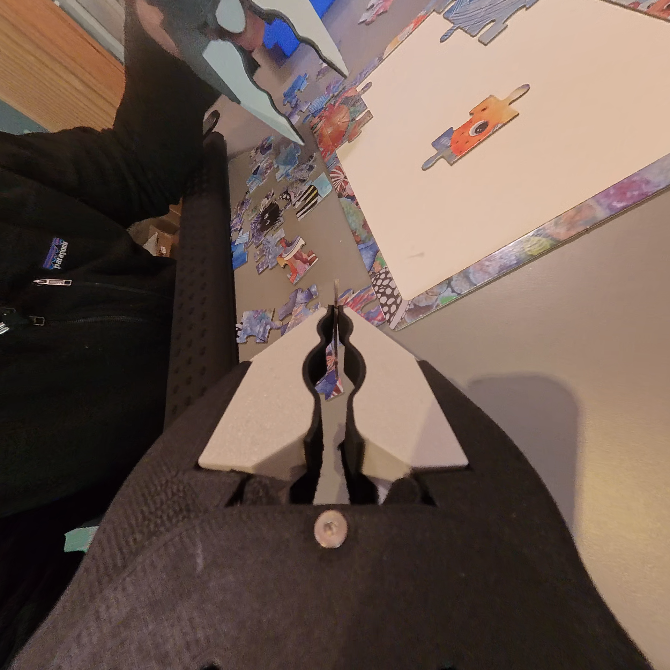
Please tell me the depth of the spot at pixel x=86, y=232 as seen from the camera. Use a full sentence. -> The image puts the spot at pixel x=86, y=232 at a depth of 0.343 meters.
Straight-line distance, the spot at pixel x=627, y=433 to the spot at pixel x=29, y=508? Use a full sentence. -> Measured point to point, the spot at pixel x=627, y=433 and the spot at pixel x=29, y=508 are 0.437 meters apart.
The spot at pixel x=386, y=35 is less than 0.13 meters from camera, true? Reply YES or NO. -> NO
